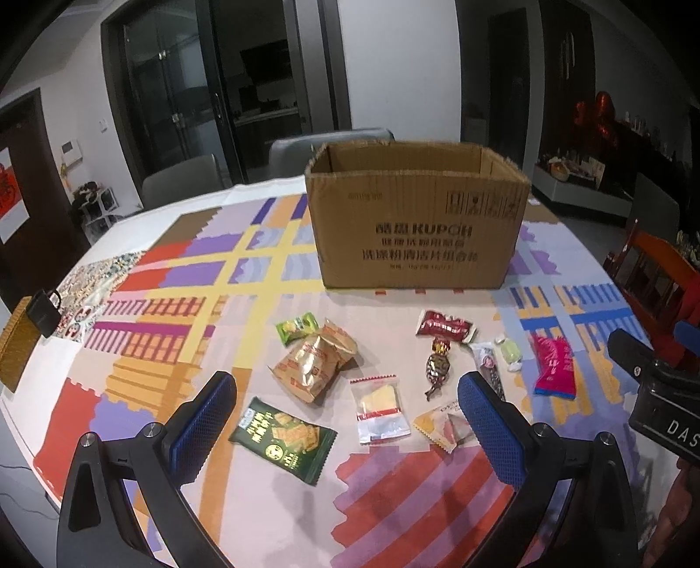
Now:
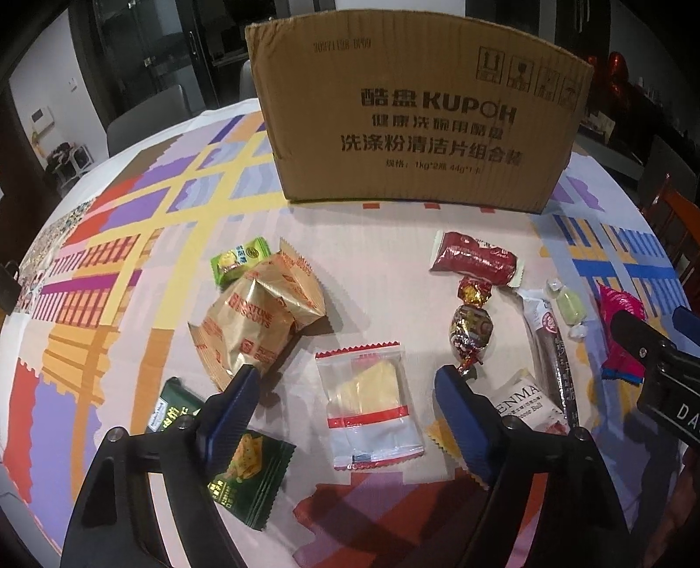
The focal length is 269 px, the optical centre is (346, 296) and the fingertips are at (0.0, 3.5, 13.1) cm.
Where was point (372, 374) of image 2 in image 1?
[381, 391]
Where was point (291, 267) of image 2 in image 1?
[334, 334]
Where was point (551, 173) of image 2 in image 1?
[502, 262]
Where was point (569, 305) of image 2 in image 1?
[508, 350]
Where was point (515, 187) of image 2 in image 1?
[476, 275]
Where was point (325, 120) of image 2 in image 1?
[353, 241]
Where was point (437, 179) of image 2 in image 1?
[422, 275]
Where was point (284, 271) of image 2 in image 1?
[331, 335]
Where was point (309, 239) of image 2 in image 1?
[341, 315]
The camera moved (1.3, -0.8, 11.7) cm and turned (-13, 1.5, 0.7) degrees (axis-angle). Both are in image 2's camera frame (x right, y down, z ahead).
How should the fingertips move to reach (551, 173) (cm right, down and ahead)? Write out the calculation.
In image 1: (502, 262)
Lens distortion: too large to triangulate
Depth by eye ≈ 15.1 cm
Right of the camera ≈ 16.3 cm
Down from the camera ≈ -9.8 cm
Offset = (right, down, depth) − fingertips = (16.3, -9.8, 15.1) − (0.0, 3.5, 13.1) = (16.3, -13.3, 2.0) cm
Would the fingertips close on that exact spot? no
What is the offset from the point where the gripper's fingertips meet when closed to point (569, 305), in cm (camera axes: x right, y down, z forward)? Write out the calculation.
In image 1: (508, 350)
Lens distortion: too large to triangulate
Depth by eye ≈ 13.6 cm
Right of the camera ≈ 15.1 cm
Down from the camera ≈ 0.6 cm
Offset = (right, down, depth) − fingertips = (15.1, 0.6, 13.6) − (0.0, 3.5, 13.1) = (15.1, -2.9, 0.5) cm
Would the fingertips close on that exact spot? no
